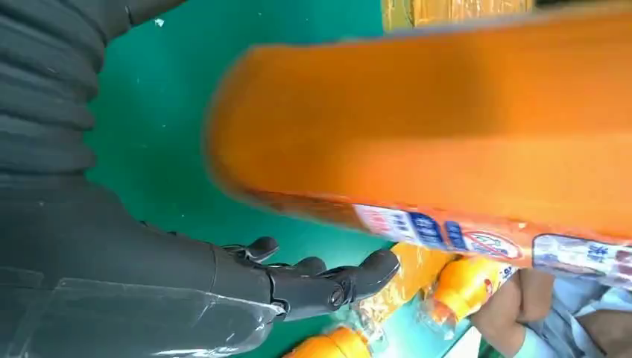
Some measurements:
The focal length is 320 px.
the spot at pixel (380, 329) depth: 43.8 centimetres
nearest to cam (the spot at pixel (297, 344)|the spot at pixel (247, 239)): The spot at pixel (247, 239)
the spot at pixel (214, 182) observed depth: 22.3 centimetres
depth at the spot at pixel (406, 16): 26.6 centimetres
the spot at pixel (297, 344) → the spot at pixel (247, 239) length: 16.7 centimetres
